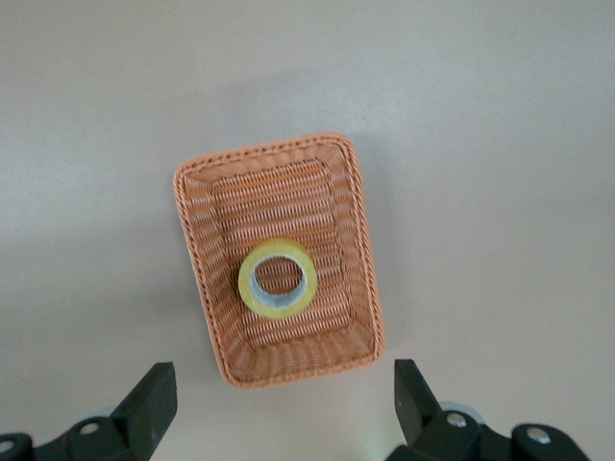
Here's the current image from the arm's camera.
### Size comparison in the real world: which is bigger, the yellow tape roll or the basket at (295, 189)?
the basket

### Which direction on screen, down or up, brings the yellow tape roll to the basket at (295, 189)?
up

